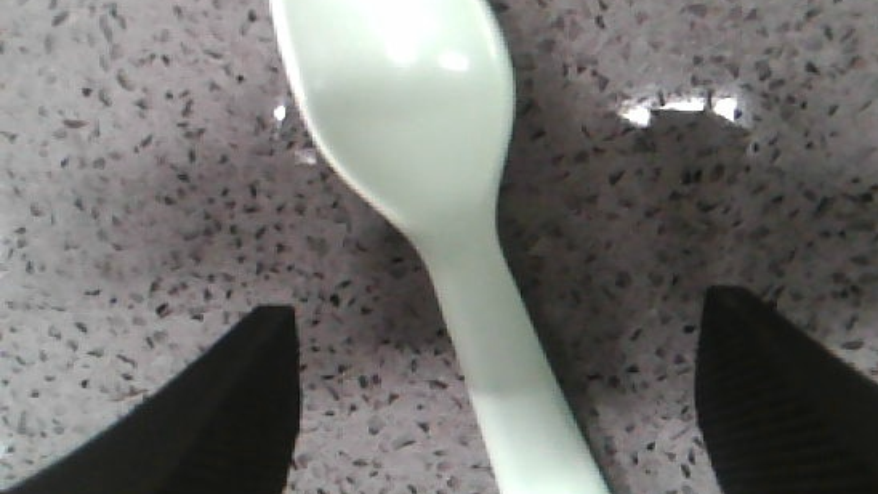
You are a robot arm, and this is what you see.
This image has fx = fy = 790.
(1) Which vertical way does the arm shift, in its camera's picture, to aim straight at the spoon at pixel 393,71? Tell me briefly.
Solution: Go up.
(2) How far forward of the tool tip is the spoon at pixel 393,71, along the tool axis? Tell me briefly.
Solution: Something like 23 mm.
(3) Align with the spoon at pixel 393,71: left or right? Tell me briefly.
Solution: That's left.
